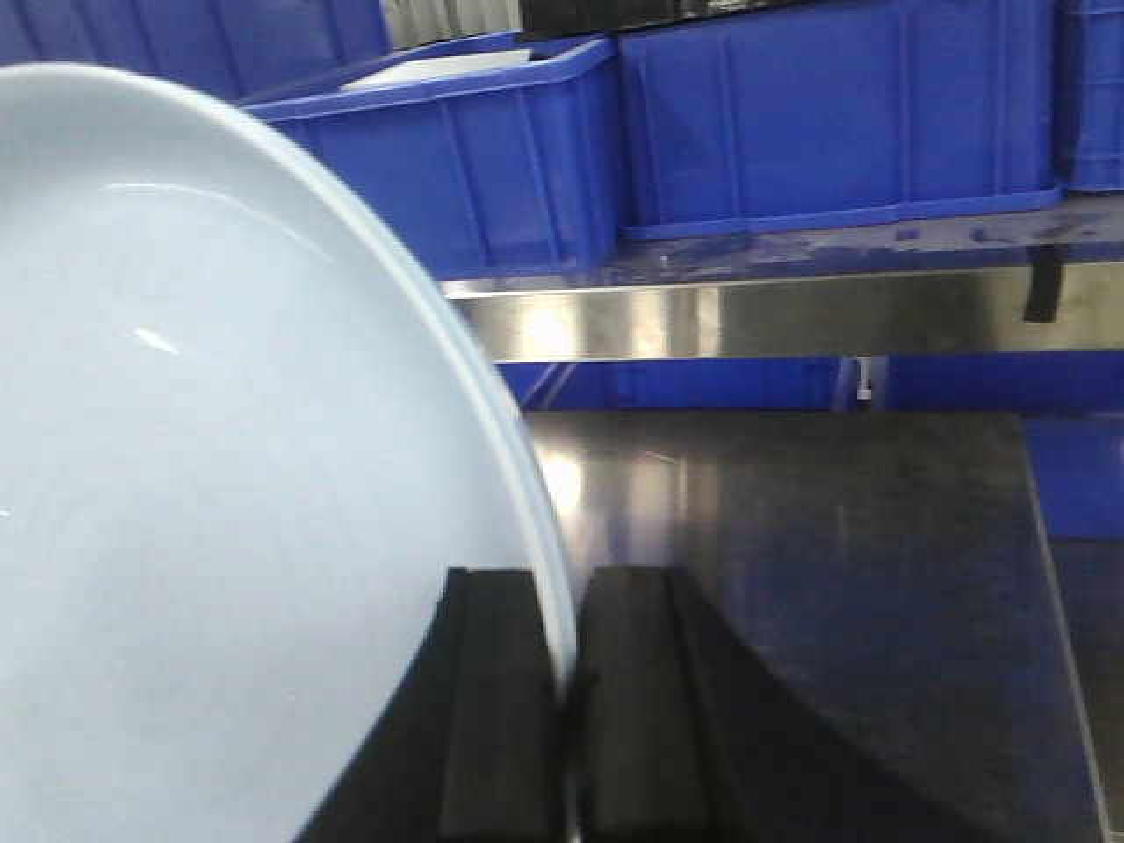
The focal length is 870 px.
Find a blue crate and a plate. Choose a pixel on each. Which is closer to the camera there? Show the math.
Blue crate: pixel (845, 113), depth ~ 66.4 cm
Plate: pixel (259, 438), depth ~ 14.1 cm
Depths: 14.1 < 66.4
Closer to the camera: plate
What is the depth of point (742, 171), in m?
0.715
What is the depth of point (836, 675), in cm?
43.9
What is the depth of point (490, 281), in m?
0.719
